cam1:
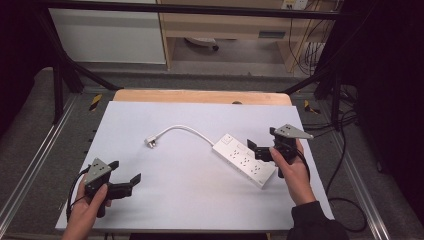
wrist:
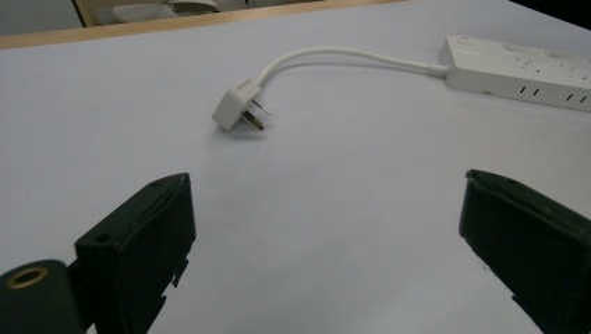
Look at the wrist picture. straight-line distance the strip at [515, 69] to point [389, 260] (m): 0.266
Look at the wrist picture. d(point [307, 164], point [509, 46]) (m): 0.301
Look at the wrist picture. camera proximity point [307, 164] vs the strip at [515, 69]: point [307, 164]
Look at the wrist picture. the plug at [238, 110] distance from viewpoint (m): 0.225
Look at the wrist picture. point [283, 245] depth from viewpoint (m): 0.178
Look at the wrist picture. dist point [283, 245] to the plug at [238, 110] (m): 0.106
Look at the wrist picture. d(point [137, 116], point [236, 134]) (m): 0.086
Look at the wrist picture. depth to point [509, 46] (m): 0.346
